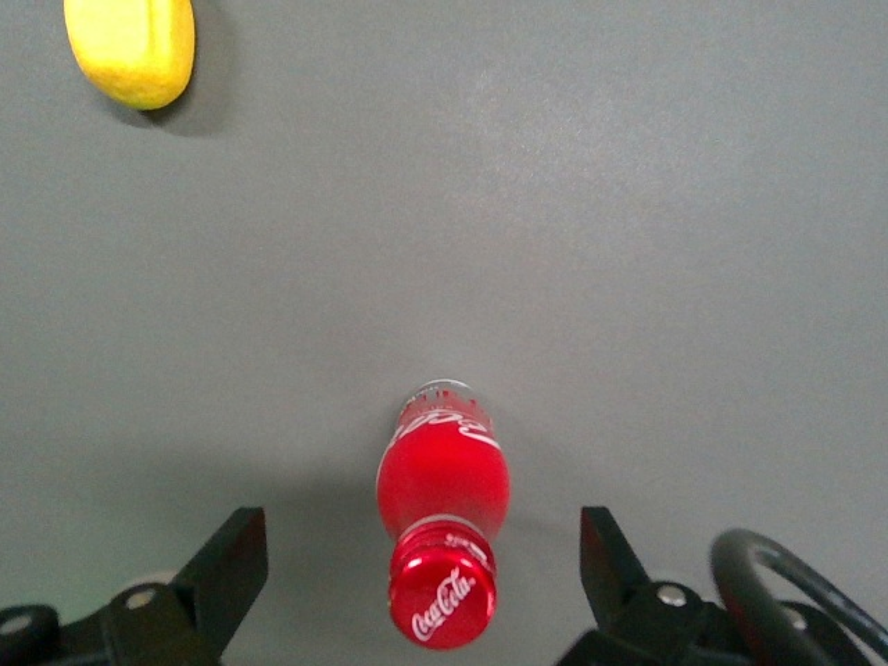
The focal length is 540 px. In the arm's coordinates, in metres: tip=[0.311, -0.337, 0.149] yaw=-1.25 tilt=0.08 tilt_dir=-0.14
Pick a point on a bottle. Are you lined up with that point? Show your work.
Bottle: pixel (441, 548)
Where the gripper would land: (417, 516)
Gap right in the picture ≈ 0.007 m
Gap up in the picture ≈ 0.002 m
Picture right, in the arm's axes = (cos(yaw), sin(yaw)) = (cos(-1.25), sin(-1.25)) = (0.315, -0.949)
Picture up, in the arm's axes = (-sin(yaw), cos(yaw)) = (0.949, 0.315)
Move = gap right × picture right + gap up × picture up = 0.007 × (0.315, -0.949) + 0.002 × (0.949, 0.315) = (0.004, -0.006) m
Goal = tip + move = (0.311, -0.337) + (0.004, -0.006) = (0.315, -0.343) m
Distance to move = √(0.004² + (-0.006)²) = 0.007 m
Lined up (within 0.02 m)? 0.007 < 0.02, so yes
